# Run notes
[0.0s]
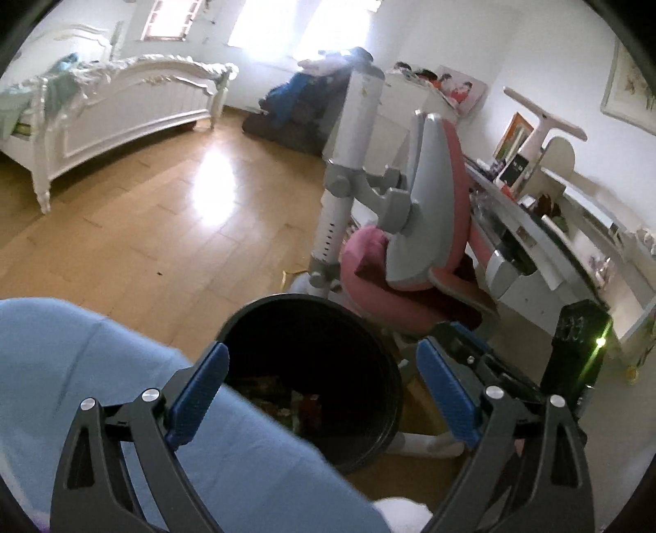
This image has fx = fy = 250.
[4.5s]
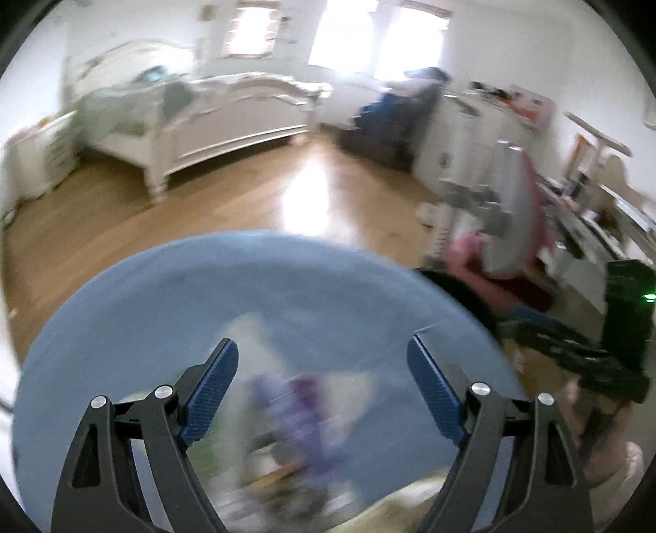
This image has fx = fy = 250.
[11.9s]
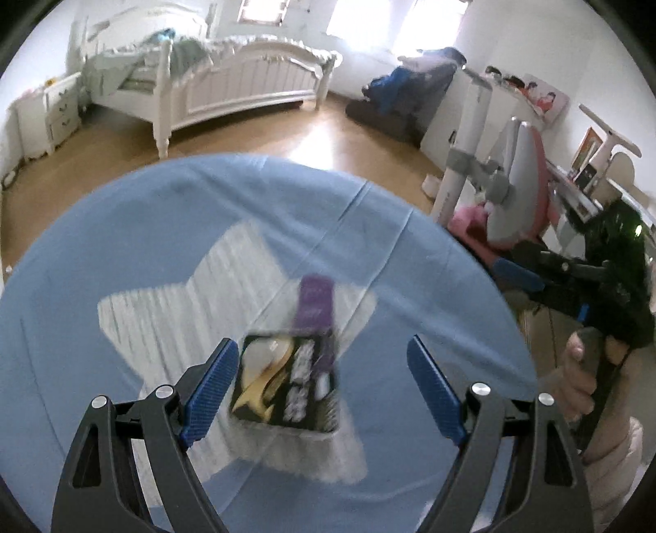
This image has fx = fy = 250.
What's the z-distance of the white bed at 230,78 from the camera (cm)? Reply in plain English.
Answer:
Along the camera's viewing axis, the white bed at 230,78 is 112cm out.
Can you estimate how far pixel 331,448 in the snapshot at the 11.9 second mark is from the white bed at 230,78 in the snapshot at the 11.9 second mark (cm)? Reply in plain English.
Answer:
A straight line from the white bed at 230,78 in the snapshot at the 11.9 second mark to pixel 331,448 in the snapshot at the 11.9 second mark would be 174cm long.
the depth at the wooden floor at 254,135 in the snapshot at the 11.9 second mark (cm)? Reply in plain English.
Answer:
From where the picture was taken, the wooden floor at 254,135 in the snapshot at the 11.9 second mark is about 150cm away.
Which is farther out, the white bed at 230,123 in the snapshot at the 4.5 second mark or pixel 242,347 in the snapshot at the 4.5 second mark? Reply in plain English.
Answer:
Of the white bed at 230,123 in the snapshot at the 4.5 second mark and pixel 242,347 in the snapshot at the 4.5 second mark, the camera is farther from the white bed at 230,123 in the snapshot at the 4.5 second mark.
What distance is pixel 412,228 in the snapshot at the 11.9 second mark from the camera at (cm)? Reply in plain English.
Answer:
Along the camera's viewing axis, pixel 412,228 in the snapshot at the 11.9 second mark is 27cm out.
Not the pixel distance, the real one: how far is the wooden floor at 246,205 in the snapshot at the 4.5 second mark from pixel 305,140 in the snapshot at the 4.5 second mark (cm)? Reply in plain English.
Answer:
The estimated distance from pixel 305,140 in the snapshot at the 4.5 second mark to the wooden floor at 246,205 in the snapshot at the 4.5 second mark is 159cm.
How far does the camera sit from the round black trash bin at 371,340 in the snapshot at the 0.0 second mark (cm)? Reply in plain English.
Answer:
The camera depth at the round black trash bin at 371,340 in the snapshot at the 0.0 second mark is 40cm.
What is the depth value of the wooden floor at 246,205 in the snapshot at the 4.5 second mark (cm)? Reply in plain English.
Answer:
The distance between the lens and the wooden floor at 246,205 in the snapshot at the 4.5 second mark is 134cm.
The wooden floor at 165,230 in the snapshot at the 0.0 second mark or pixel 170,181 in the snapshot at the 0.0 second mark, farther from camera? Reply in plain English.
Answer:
When the wooden floor at 165,230 in the snapshot at the 0.0 second mark and pixel 170,181 in the snapshot at the 0.0 second mark are compared by camera distance, the farther is pixel 170,181 in the snapshot at the 0.0 second mark.
